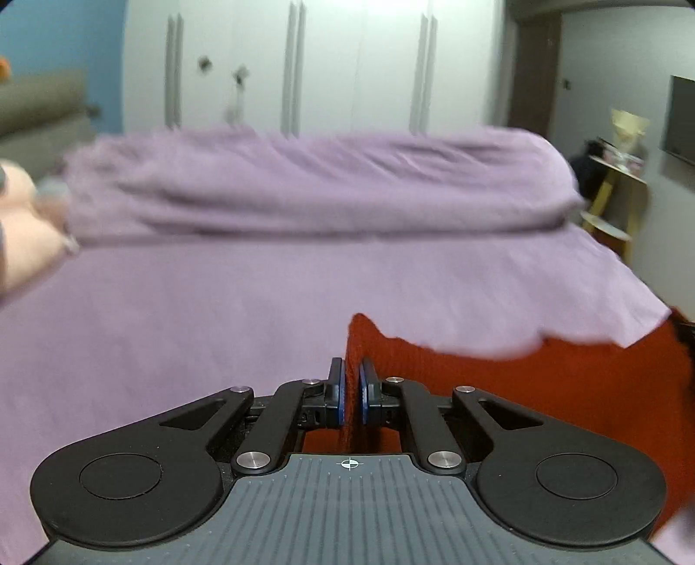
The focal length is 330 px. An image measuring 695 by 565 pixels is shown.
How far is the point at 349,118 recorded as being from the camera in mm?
1812

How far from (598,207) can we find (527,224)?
1566 mm

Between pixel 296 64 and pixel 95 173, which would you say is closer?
pixel 95 173

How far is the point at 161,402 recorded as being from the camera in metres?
0.28

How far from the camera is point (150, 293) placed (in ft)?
1.41

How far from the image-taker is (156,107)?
1.62 meters

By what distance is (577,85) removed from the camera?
75.49 inches

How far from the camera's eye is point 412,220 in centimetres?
61.6

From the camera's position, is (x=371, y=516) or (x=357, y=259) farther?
(x=357, y=259)

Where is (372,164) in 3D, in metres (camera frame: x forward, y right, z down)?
(0.760, 0.060, -0.304)

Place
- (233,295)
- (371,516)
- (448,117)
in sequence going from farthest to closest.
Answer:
1. (448,117)
2. (233,295)
3. (371,516)

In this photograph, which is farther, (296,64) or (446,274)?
(296,64)

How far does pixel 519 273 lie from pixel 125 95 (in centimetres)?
244.7

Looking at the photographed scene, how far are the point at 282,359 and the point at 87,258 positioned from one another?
1.645 feet

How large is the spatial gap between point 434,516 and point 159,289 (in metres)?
0.50

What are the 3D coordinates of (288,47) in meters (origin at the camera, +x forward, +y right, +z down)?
(1.526, -0.355, -1.435)

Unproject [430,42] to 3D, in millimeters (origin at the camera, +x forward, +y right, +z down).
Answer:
(1536, 511, -1514)

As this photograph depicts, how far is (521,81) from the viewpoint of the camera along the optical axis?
8.903ft

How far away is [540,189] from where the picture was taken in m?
0.70

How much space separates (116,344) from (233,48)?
6.407 ft

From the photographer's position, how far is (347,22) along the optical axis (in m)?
1.46

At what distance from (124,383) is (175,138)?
0.79 m

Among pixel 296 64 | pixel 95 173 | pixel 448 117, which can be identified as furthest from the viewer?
pixel 448 117
